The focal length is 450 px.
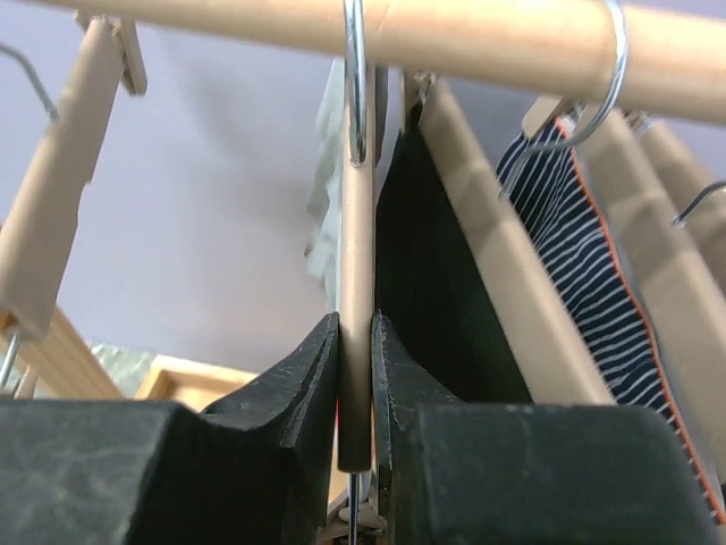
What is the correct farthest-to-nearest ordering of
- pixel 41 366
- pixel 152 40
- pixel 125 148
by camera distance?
pixel 125 148 → pixel 41 366 → pixel 152 40

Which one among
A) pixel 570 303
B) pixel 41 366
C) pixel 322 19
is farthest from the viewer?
pixel 41 366

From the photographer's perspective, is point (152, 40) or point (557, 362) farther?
point (152, 40)

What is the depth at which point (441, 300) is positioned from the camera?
25.1cm

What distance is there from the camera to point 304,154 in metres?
0.372

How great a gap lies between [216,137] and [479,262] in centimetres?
27.3

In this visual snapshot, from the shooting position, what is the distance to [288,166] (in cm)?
38.2

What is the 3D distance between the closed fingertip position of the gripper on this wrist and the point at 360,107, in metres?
0.069

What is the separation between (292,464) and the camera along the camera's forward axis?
0.216 ft

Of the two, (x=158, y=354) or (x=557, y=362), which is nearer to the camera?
(x=557, y=362)

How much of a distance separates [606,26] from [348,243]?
0.318ft

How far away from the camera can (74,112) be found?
0.199 m

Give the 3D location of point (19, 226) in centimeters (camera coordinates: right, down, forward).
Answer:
(-12.3, -1.5, 15.4)

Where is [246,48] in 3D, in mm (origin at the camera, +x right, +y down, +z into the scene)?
(-89, -157, 313)

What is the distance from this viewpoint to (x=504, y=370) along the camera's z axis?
0.194 meters

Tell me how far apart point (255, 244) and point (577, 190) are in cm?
31.4

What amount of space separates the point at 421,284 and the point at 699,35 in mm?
183

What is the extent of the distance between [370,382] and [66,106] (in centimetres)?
18.4

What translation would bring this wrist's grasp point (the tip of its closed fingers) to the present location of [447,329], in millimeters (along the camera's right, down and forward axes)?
(47, 15, 97)

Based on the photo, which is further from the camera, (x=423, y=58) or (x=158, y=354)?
(x=158, y=354)

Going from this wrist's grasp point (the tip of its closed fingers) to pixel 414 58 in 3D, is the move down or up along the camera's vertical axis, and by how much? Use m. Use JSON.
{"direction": "up", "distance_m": 0.081}

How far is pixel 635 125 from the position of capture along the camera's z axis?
24.4cm

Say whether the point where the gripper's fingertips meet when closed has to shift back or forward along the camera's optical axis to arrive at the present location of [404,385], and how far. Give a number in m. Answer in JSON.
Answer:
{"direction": "back", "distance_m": 0.061}

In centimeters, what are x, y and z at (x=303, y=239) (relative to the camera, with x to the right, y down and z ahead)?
(-6.7, -3.1, 44.1)

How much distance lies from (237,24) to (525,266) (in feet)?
0.411

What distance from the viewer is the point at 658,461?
0.102 ft

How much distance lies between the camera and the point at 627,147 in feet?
0.697
